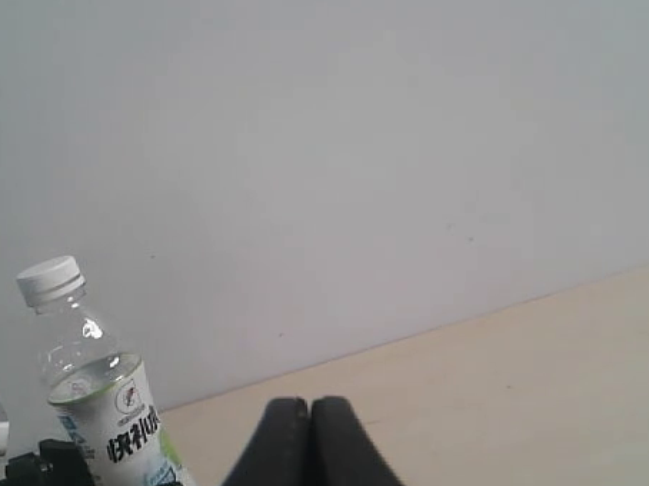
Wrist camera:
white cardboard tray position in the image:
Not found.
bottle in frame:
1.
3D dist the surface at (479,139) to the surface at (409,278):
14.7 cm.
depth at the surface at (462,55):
62.0 cm.
